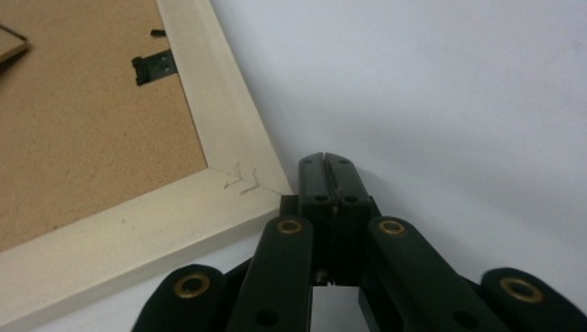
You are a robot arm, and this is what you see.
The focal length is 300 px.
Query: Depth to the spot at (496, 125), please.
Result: about 12.2 cm
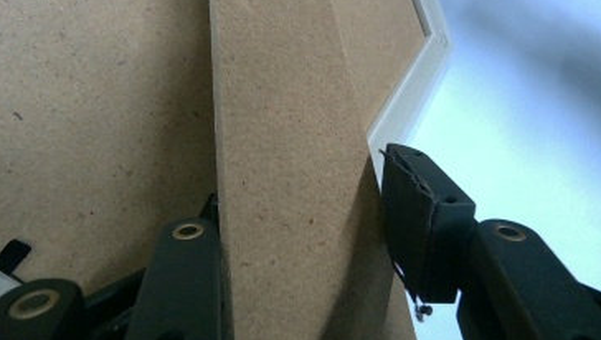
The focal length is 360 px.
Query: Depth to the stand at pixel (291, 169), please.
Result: about 8.3 cm
